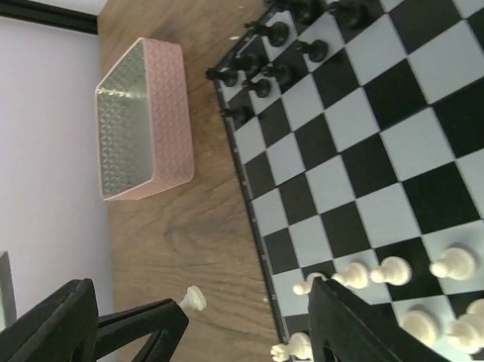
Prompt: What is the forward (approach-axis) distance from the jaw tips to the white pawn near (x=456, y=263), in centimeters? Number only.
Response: 8.0

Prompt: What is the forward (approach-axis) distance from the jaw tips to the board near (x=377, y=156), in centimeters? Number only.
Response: 14.3

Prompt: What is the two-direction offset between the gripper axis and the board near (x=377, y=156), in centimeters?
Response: 10.7 right; 2.3 down

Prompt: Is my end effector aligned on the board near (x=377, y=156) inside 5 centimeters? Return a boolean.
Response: False

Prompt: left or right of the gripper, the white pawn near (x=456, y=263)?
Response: right

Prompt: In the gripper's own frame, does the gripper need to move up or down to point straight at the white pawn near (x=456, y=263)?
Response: down

